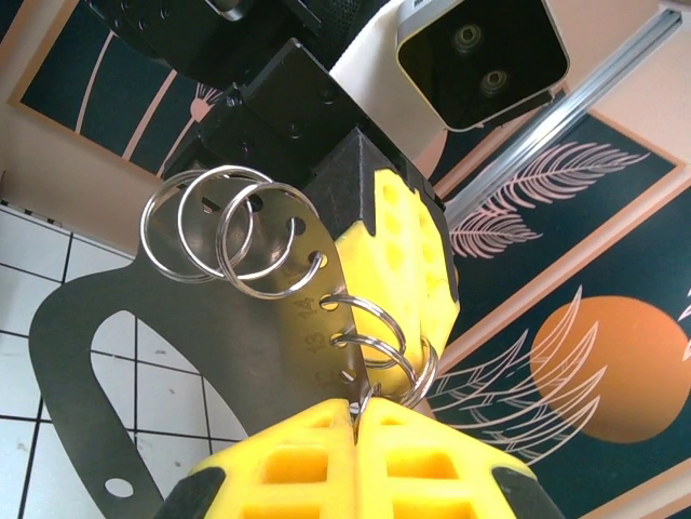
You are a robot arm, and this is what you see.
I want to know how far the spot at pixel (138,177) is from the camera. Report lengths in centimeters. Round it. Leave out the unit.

69

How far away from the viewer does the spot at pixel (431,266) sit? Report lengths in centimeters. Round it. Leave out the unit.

13

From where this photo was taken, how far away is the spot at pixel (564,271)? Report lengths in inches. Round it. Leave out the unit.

31

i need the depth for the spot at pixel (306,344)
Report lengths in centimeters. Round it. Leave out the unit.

10

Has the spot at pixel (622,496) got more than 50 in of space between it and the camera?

no

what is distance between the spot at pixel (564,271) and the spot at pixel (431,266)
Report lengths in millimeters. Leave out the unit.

748

